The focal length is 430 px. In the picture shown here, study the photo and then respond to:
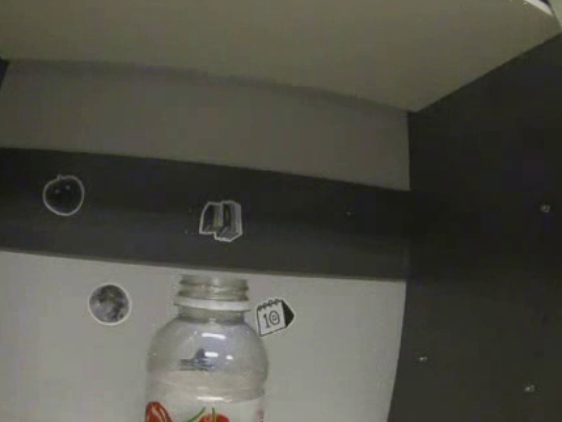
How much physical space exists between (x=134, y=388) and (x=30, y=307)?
0.14m

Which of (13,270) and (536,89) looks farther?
(13,270)

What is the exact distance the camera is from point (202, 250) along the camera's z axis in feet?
1.31

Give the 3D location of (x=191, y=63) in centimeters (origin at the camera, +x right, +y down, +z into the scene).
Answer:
(-8.7, -17.5, 40.3)

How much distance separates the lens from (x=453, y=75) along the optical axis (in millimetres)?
384

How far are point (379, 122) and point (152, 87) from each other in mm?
259

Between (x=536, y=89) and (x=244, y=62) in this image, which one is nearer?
(x=536, y=89)

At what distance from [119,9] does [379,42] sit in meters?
0.23

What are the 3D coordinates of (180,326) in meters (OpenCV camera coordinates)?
(-0.046, 0.060, 0.181)

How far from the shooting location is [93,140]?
0.38 m

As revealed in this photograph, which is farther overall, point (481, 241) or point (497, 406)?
point (481, 241)

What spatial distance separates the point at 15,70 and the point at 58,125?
99mm

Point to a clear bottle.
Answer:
(203, 421)

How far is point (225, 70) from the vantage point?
418 millimetres

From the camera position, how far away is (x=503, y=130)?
0.34 meters

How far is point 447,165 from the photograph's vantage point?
41.9 centimetres

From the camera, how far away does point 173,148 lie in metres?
0.41

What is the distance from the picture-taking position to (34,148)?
36.3cm
